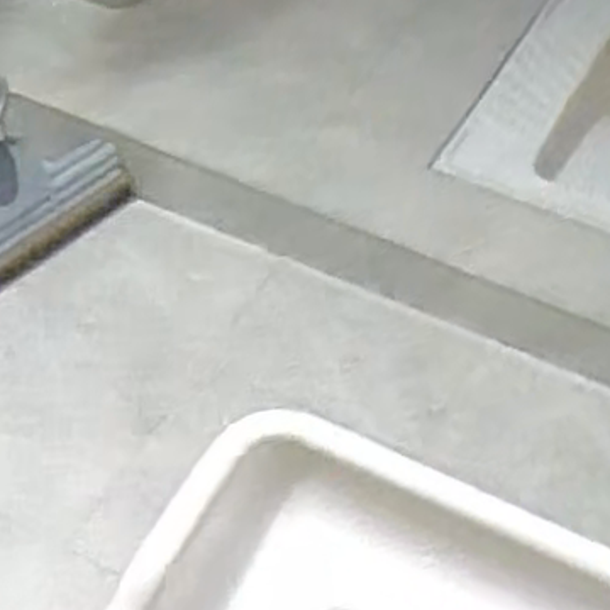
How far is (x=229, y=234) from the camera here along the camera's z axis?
5.543 feet

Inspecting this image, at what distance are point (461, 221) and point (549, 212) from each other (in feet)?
0.41

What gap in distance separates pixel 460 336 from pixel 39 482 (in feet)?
1.85

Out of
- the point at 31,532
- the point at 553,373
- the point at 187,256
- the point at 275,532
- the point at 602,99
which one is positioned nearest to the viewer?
the point at 275,532

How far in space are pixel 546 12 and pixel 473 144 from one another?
1.282 ft

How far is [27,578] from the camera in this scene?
127.9 centimetres

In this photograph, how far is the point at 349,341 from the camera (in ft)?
5.23

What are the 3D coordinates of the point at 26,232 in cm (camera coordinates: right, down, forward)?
(-38.5, -10.0, 162.9)

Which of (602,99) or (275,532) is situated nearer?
(275,532)

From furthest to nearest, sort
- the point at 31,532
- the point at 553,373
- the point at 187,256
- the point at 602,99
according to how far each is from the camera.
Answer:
the point at 602,99, the point at 187,256, the point at 553,373, the point at 31,532

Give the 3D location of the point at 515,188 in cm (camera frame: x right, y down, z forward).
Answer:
(29.8, -16.4, 165.8)

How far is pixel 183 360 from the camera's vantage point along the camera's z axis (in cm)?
161.2

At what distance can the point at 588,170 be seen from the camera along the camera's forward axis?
173.4 centimetres

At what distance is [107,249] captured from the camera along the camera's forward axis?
5.548ft

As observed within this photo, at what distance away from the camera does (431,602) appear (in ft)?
1.37

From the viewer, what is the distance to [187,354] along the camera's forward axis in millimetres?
1615

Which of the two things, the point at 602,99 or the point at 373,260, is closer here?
the point at 373,260

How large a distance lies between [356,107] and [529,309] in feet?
1.36

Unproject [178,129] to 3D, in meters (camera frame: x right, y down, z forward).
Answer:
(-0.187, -0.260, 1.739)

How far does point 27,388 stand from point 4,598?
37.1 cm

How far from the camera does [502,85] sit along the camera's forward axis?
72.72 inches

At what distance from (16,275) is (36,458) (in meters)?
0.33

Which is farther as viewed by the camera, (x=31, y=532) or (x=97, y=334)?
(x=97, y=334)
